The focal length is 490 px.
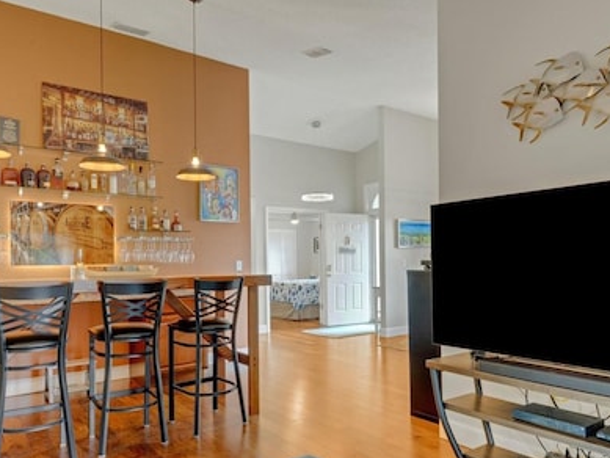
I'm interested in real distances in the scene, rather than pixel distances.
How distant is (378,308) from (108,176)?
14.5 ft

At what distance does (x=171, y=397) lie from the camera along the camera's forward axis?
3.68 metres

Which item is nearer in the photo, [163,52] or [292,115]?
[163,52]

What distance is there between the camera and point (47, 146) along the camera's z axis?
4.76 meters

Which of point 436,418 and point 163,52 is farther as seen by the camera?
point 163,52

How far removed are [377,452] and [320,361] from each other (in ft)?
9.04

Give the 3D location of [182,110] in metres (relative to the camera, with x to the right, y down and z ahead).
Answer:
(-1.39, -1.33, 5.66)

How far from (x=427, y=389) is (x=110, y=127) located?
3974mm

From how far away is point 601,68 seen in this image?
2818 mm

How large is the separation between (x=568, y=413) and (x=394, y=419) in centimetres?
152

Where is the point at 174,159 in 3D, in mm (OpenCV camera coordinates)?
(-1471, -776, 5587)

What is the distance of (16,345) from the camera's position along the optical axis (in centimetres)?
279

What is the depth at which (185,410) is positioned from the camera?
4.00 metres

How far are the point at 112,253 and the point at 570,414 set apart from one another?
14.0 feet

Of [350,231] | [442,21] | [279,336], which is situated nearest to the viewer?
[442,21]

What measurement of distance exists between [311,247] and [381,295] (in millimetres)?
4521

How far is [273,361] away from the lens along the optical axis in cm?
589

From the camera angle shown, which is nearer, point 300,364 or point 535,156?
point 535,156

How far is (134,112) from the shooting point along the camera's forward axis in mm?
5292

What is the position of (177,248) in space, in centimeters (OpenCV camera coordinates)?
(-145, 23, 558)

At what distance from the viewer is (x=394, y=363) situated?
5811mm

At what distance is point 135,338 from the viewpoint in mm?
3250

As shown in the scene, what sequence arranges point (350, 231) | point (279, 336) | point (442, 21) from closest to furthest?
point (442, 21)
point (279, 336)
point (350, 231)
